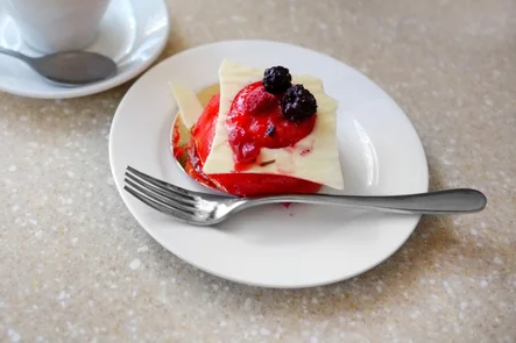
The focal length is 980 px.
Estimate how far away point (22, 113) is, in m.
0.546
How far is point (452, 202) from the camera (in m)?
0.475
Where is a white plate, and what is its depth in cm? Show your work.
Location: (277, 227)
Opposite edges: (112, 131), (417, 215)
Size in pixels = sqrt((417 - 112)**2 + (215 - 131)**2) = 316 px
Actual size ~ 16.0 cm
Distance = focal length * actual size / size in pixels = 980 * 16.0 / 316 = 49.6 cm
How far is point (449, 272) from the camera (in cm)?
48.0
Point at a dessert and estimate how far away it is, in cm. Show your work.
Location: (260, 133)
Opposite edges: (175, 126), (336, 142)
Size in pixels = sqrt((336 - 175)**2 + (142 - 126)**2) = 162 px
Actual size ~ 8.0 cm
Distance = focal length * actual size / size in pixels = 980 * 8.0 / 162 = 48.4 cm
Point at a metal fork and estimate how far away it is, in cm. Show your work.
Location: (232, 205)
Opposite edges: (124, 187), (483, 205)
Size in pixels = sqrt((483 - 124)**2 + (205 - 187)**2) = 359 px
Actual size ~ 17.5 cm
Distance = focal length * actual size / size in pixels = 980 * 17.5 / 359 = 47.8 cm
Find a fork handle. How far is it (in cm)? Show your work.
Location: (389, 202)
Opposite edges: (240, 200), (485, 202)
Size in pixels = sqrt((485 - 240)**2 + (202 - 200)**2) = 245 px
Actual size ~ 11.9 cm
Distance = focal length * actual size / size in pixels = 980 * 11.9 / 245 = 47.6 cm
